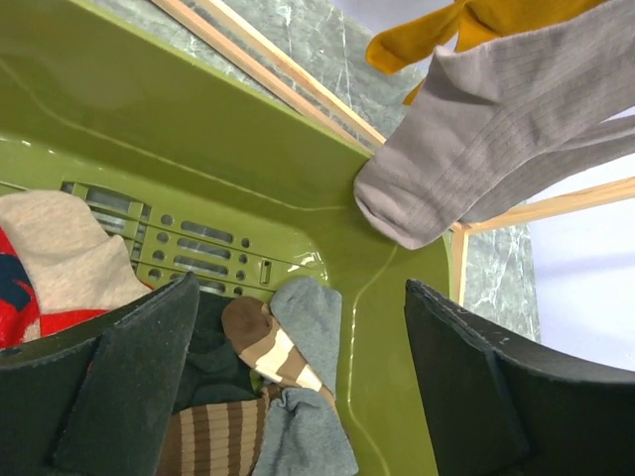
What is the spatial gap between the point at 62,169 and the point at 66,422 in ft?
0.889

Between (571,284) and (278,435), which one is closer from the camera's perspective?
(278,435)

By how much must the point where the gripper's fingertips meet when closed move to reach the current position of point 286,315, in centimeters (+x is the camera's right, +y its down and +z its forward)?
(-2.1, 5.1, 20.5)

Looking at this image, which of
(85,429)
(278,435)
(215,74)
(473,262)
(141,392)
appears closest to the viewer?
(85,429)

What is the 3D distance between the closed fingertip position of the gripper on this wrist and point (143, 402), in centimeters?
6.6

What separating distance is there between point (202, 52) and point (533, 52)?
340 mm

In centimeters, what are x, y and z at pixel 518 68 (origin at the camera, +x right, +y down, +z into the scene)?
(9.9, -8.4, 18.9)

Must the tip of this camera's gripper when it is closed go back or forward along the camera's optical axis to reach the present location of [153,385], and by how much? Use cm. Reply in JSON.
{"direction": "back", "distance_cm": 4.0}

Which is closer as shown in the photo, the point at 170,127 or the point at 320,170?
the point at 170,127

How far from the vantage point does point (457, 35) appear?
0.436 m

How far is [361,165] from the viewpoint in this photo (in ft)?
0.949

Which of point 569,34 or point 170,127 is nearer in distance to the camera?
point 569,34

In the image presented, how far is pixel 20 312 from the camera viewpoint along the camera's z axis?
217 millimetres

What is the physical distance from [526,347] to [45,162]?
322 millimetres

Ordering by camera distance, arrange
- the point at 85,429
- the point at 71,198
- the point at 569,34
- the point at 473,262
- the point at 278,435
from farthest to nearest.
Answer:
the point at 473,262 > the point at 278,435 > the point at 71,198 > the point at 569,34 > the point at 85,429

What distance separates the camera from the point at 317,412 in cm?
32.2

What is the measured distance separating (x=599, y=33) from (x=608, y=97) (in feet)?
0.126

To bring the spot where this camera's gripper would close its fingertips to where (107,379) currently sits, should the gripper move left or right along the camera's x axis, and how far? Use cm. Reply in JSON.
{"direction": "left", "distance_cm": 4.1}

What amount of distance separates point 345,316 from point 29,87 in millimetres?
309

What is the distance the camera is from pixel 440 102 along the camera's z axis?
0.231 m

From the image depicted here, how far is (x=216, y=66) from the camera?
41.9 cm

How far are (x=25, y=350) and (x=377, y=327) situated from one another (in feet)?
1.024

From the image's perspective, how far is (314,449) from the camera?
300 millimetres

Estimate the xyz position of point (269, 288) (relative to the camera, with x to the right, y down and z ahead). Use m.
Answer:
(-0.045, 0.046, 0.379)

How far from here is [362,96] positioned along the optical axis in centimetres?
56.7

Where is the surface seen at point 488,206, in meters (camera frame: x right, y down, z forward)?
(0.125, -0.025, 0.281)

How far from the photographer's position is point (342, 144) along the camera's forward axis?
26.9cm
